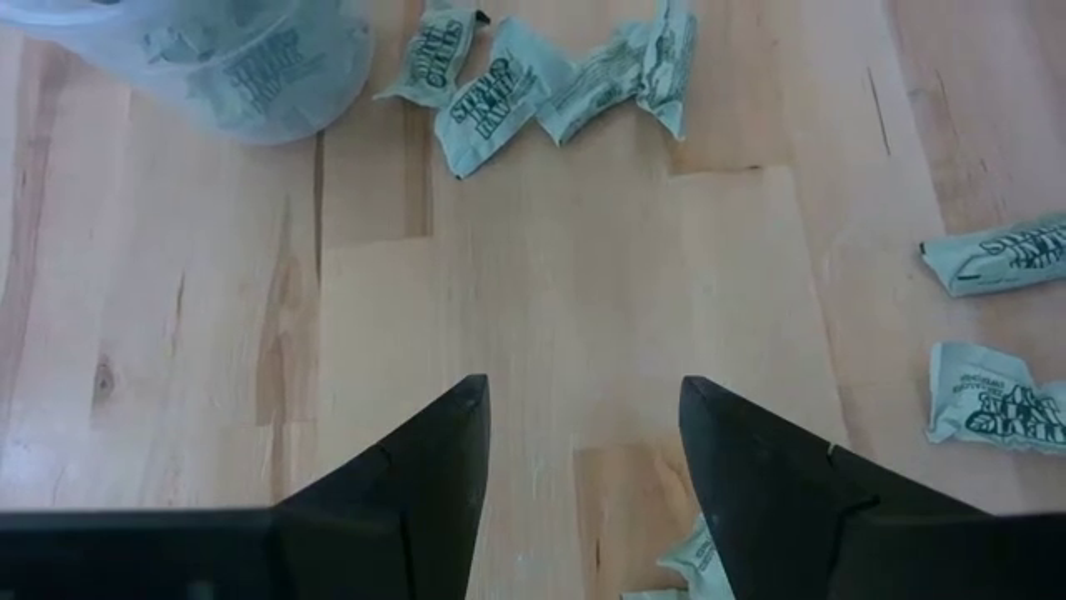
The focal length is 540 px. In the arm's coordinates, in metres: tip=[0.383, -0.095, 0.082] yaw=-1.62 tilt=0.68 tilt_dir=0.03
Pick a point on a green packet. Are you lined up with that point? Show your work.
Green packet: pixel (1001, 259)
Spot straight below the gripper: (585, 438)
Offset right in the picture ≈ 0.132 m
Offset up in the picture ≈ 0.051 m
Picture right, in the arm's axes = (cos(yaw), sin(yaw)) = (cos(-1.62), sin(-1.62)) = (-0.049, -0.999)
Picture up, in the arm's axes = (-sin(yaw), cos(yaw)) = (0.999, -0.049)
Move = offset right × picture right + offset up × picture up = 0.132 × (-0.049, -0.999) + 0.051 × (0.999, -0.049) = (0.044, -0.134) m
Goal = tip + move = (0.383, -0.095) + (0.044, -0.134) = (0.427, -0.229) m
Length of the move = √(0.044² + (-0.134)²) = 0.141 m
Lined up (within 0.02 m)? 0.141 ≥ 0.02, so no
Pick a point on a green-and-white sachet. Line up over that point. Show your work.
Green-and-white sachet: pixel (438, 47)
Spot straight below the gripper: (585, 438)
Offset right in the picture ≈ -0.052 m
Offset up in the picture ≈ 0.149 m
Picture right, in the arm's axes = (cos(yaw), sin(yaw)) = (cos(-1.62), sin(-1.62)) = (-0.049, -0.999)
Picture up, in the arm's axes = (-sin(yaw), cos(yaw)) = (0.999, -0.049)
Move = offset right × picture right + offset up × picture up = -0.052 × (-0.049, -0.999) + 0.149 × (0.999, -0.049) = (0.151, 0.045) m
Goal = tip + move = (0.383, -0.095) + (0.151, 0.045) = (0.534, -0.050) m
Length of the move = √(0.151² + 0.045²) = 0.158 m
Lined up before moving (within 0.02 m)? 0.158 ≥ 0.02, so no
